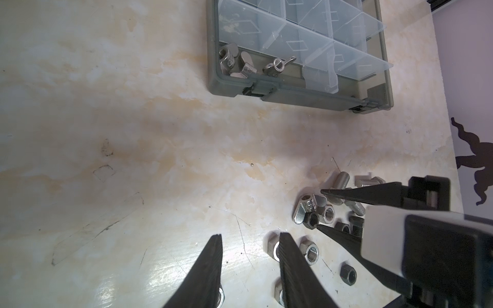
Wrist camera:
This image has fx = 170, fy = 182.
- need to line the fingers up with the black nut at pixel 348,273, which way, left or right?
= right
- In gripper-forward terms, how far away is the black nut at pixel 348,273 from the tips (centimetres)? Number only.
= 8.3
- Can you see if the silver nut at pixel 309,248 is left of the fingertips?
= no
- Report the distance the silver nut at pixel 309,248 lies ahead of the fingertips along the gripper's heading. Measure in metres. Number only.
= 0.080
